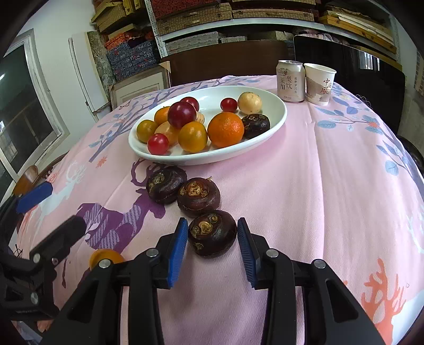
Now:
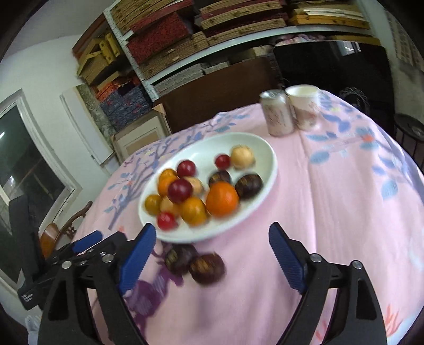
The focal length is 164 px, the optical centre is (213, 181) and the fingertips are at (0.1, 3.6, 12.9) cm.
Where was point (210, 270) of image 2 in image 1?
[203, 194]
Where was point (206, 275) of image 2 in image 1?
[197, 200]
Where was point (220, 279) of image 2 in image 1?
[214, 208]
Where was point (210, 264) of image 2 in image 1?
[203, 188]
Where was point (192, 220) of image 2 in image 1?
[190, 141]
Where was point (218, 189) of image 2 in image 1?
[226, 115]
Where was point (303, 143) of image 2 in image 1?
[311, 111]
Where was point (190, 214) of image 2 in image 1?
[189, 136]
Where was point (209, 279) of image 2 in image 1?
[200, 205]
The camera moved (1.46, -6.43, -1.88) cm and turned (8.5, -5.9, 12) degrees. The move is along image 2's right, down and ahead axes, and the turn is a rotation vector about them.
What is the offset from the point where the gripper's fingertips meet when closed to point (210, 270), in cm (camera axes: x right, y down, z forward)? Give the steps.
In image 1: (203, 194)
Lens distortion: too large to triangulate
Depth by eye ≈ 16.0 cm
Right of the camera ≈ -0.3 cm
Down from the camera ≈ 9.7 cm
From the fingertips = (right, down, depth) - fingertips = (-0.3, 9.7, 16.0) - (0.1, 3.6, 12.9) = (-0.4, 6.1, 3.1) cm
Would the fingertips close on that exact spot? no
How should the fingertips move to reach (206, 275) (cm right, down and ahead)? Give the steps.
In image 1: (197, 200)
Lens distortion: too large to triangulate
Depth by eye ≈ 15.7 cm
Right of the camera ≈ -0.7 cm
Down from the camera ≈ 10.3 cm
From the fingertips = (right, down, depth) - fingertips = (-0.7, 10.3, 15.7) - (0.1, 3.6, 12.9) = (-0.8, 6.7, 2.8) cm
Would the fingertips close on that exact spot? no
